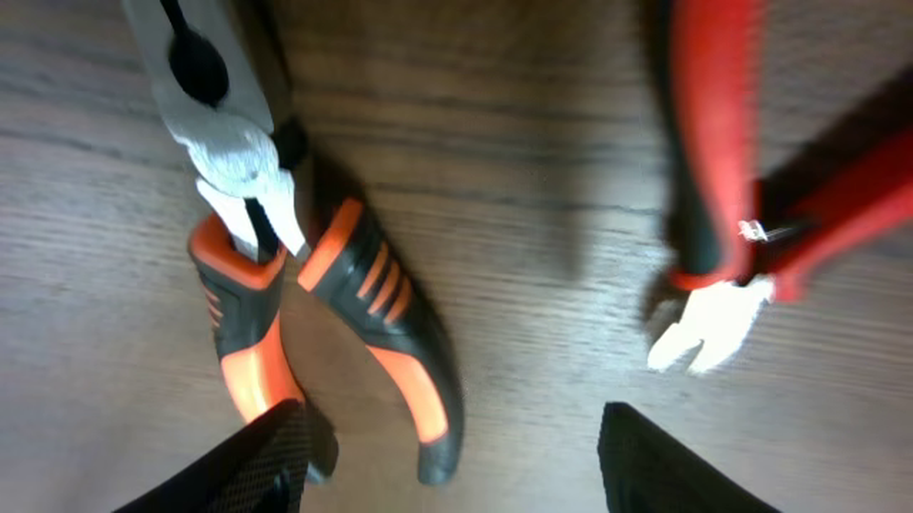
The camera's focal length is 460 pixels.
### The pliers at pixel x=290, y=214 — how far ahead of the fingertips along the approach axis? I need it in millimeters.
approx. 8 millimeters

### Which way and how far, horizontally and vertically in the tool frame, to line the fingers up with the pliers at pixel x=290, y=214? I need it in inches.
1.2 inches to the left; 1.7 inches up

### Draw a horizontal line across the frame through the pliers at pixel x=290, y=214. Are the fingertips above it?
no

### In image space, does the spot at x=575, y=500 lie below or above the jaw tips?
below

